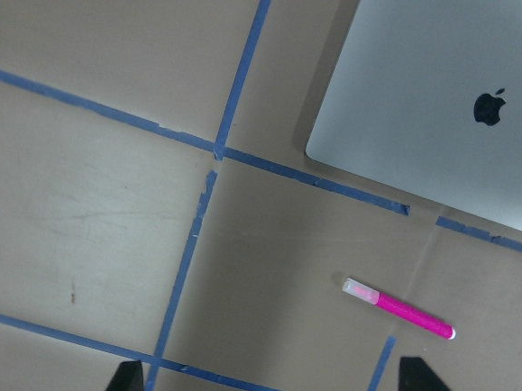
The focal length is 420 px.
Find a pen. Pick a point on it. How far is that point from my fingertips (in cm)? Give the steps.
Where the fingertips would meet: pixel (268, 367), depth ~ 16.0 cm
Pen: pixel (398, 307), depth ~ 44.7 cm
Ahead = object depth - fingertip depth = 44.7 - 16.0 = 28.7 cm
Right of the fingertips ~ 16.2 cm
Down from the fingertips ~ 3.8 cm
Straight-line distance = sqrt(ahead**2 + right**2 + down**2) = sqrt(28.7**2 + 16.2**2 + 3.8**2) = 33.2 cm
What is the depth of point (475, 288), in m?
0.45
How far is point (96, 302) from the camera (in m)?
0.45
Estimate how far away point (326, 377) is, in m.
0.47
